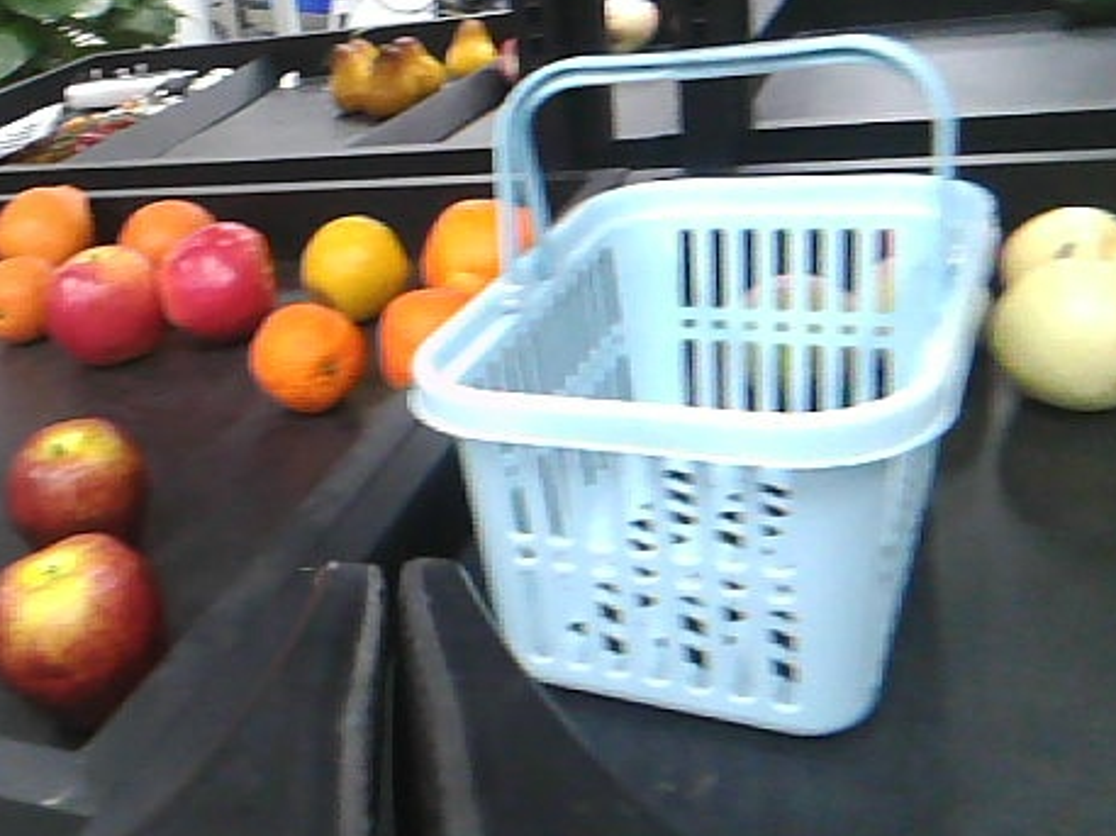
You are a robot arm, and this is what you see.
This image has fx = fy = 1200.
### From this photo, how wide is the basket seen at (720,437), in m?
0.208m wide.

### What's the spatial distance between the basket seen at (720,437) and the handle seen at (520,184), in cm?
approx 19.2cm

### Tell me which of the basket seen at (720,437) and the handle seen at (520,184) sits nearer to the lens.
I'd say the basket.

